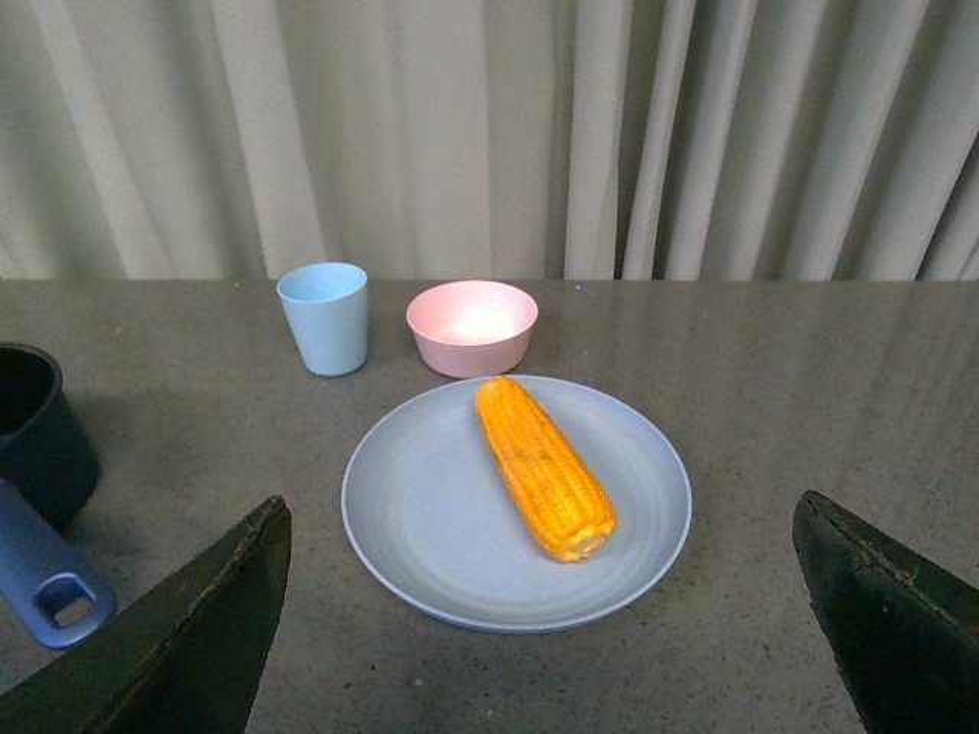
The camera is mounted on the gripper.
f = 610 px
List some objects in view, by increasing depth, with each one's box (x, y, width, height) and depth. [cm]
1. yellow corn cob: [476, 376, 140, 187], 35.9 cm
2. black pan with blue handle: [0, 343, 116, 307], 39.1 cm
3. light gray plate: [341, 376, 350, 257], 40.8 cm
4. light blue cup: [277, 263, 92, 113], 50.3 cm
5. pink bowl: [407, 280, 131, 98], 61.1 cm

